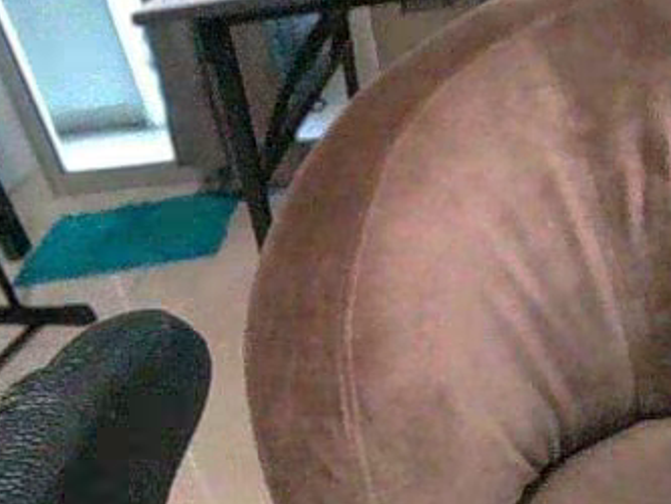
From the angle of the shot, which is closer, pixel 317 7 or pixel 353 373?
pixel 353 373

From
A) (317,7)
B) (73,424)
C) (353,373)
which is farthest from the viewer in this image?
(317,7)

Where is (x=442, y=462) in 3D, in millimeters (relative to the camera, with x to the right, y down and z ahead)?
(73, 143, 545)

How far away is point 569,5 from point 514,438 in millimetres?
346

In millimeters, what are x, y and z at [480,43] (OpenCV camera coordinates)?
(116, -164, 654)

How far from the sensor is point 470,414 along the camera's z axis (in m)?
0.568

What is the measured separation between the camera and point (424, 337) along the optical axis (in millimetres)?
548

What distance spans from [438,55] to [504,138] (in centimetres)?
9.4

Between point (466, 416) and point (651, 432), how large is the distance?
215 mm

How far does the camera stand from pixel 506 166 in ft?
2.003

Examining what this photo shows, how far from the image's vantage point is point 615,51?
2.085ft

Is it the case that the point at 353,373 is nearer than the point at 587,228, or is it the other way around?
the point at 353,373

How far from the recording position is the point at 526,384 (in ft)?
2.020

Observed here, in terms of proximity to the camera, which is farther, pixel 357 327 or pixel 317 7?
pixel 317 7

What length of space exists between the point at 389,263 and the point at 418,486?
0.150 metres

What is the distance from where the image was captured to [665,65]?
0.628m

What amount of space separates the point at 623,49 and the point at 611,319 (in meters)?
0.212

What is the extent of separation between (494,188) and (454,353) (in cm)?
12.9

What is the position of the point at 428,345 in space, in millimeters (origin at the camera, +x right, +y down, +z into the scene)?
(63, 63, 548)

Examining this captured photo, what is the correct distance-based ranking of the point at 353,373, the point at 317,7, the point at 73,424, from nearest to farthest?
the point at 73,424 < the point at 353,373 < the point at 317,7

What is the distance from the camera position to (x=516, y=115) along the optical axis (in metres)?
0.623

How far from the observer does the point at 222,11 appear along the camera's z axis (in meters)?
0.881

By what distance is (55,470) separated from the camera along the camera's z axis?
0.216 ft
